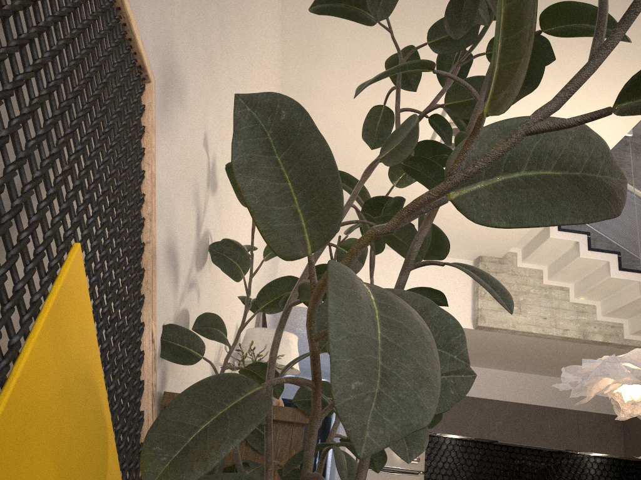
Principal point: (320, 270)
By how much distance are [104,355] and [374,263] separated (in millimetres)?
1122

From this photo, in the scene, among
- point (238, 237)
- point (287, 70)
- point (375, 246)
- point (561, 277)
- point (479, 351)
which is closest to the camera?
point (375, 246)

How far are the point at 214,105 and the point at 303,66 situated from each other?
2.11 meters

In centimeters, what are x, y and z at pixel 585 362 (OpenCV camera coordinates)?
(160, 56, 334)

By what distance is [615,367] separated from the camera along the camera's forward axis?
3234 millimetres

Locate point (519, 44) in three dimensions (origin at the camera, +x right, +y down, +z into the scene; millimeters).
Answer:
(143, -163, 400)

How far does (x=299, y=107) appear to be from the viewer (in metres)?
0.54

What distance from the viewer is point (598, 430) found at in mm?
7369

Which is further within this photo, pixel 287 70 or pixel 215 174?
pixel 287 70

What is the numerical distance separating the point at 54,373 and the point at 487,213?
395mm

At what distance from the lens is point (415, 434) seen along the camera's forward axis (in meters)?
0.76

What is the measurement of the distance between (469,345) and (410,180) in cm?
565

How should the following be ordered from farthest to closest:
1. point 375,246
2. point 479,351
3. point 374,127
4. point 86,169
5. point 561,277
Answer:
point 479,351
point 561,277
point 374,127
point 375,246
point 86,169

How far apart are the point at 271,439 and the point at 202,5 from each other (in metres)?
1.13

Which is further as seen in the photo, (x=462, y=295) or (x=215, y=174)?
(x=462, y=295)

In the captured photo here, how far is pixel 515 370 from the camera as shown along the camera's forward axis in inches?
308

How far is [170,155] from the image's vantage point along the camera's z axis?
4.47 feet

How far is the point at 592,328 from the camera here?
6.04m

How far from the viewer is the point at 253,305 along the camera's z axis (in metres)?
2.04

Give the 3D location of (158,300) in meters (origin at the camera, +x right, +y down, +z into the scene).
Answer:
(-0.42, 0.08, 1.42)

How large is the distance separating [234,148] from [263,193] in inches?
2.0

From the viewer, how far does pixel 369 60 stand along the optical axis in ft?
11.8

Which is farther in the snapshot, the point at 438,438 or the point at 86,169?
the point at 438,438
